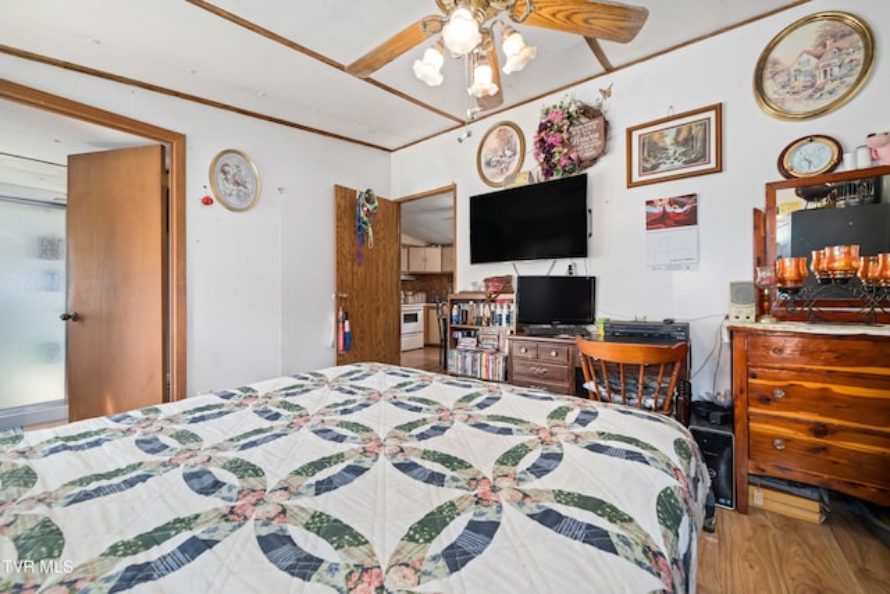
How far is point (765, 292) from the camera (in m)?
1.99
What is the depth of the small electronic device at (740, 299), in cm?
203.7
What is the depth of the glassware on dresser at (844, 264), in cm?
178.1
